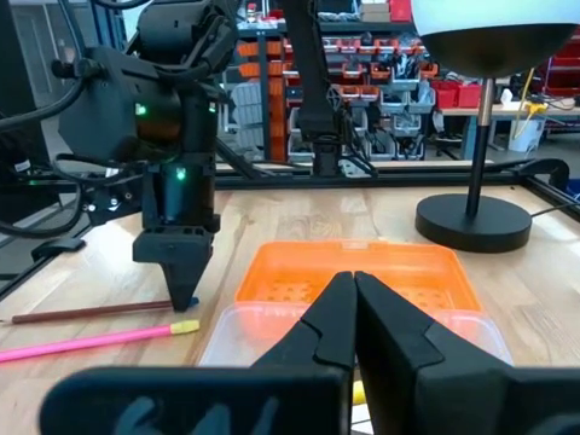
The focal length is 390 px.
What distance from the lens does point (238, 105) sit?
2.735 m

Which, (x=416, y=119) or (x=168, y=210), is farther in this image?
(x=416, y=119)

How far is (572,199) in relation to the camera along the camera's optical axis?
561 mm

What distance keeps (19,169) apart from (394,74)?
6.094 feet

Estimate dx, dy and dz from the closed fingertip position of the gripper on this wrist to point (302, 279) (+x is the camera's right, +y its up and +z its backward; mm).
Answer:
(-3, -49, -318)

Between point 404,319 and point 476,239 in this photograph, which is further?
point 476,239

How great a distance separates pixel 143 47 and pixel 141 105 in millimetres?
87

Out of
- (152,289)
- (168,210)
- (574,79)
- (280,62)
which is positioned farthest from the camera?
(574,79)

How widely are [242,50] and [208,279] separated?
2398 mm

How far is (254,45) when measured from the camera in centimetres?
246.9

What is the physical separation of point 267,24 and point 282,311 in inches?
93.61

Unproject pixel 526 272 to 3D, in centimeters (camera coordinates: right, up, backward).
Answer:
(26.3, -6.1, -41.8)

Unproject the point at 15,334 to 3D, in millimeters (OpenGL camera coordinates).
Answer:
(-253, -108, -374)

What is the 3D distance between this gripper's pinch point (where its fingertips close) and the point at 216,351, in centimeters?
23.6

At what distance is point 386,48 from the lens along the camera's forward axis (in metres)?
2.073

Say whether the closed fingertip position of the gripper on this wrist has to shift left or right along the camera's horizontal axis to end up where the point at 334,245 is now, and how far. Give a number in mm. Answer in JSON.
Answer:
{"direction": "right", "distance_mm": 34}

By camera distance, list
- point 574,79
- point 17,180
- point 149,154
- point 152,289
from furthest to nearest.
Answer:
point 574,79, point 17,180, point 152,289, point 149,154

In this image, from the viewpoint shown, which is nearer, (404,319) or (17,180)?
(404,319)

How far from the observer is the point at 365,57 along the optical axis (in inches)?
83.91

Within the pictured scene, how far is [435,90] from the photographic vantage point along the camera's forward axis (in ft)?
7.007

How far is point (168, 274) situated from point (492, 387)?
0.359 metres

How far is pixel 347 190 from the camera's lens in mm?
697

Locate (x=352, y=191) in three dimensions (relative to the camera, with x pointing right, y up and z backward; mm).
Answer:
(112, 46, -696)

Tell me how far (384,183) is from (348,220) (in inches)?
6.70

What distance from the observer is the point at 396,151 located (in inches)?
88.04

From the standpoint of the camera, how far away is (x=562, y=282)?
0.397 m

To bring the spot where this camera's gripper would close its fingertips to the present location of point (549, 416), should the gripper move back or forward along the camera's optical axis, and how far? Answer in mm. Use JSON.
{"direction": "back", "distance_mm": 74}
